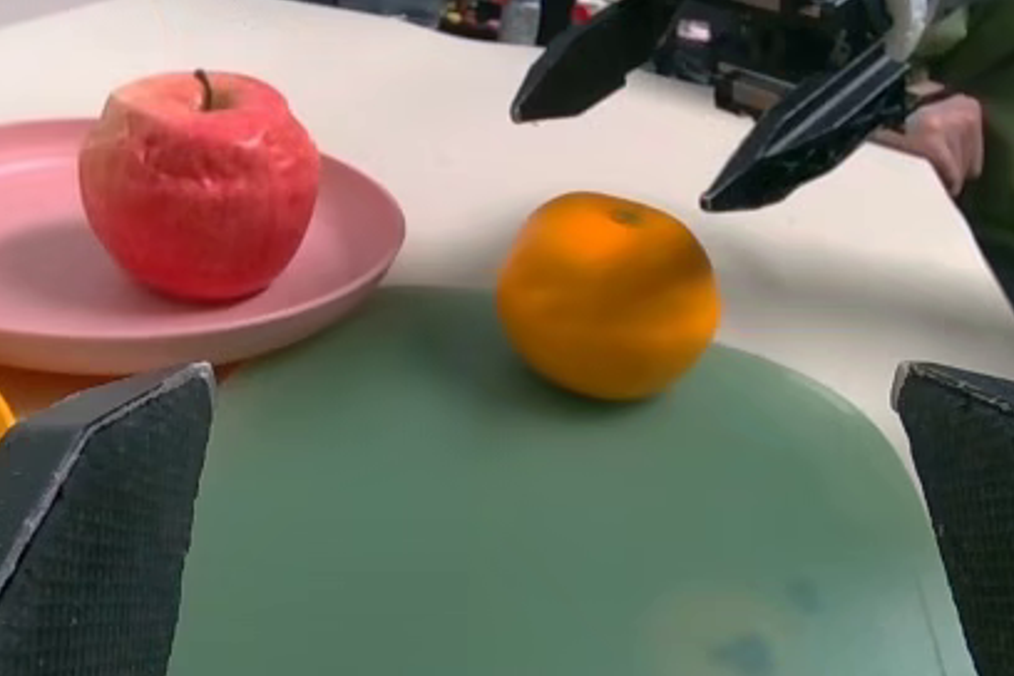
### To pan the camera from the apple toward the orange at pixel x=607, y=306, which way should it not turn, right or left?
Left.

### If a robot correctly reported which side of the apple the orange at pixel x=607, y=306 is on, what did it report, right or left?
Right.

